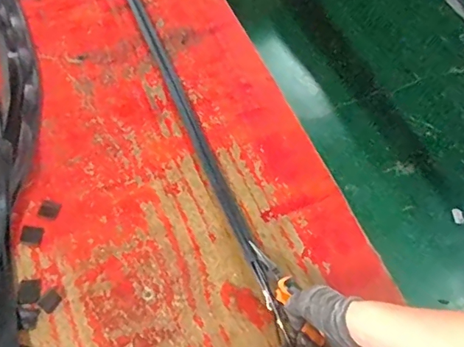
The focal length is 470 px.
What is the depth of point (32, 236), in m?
0.649
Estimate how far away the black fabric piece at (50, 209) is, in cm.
66.6
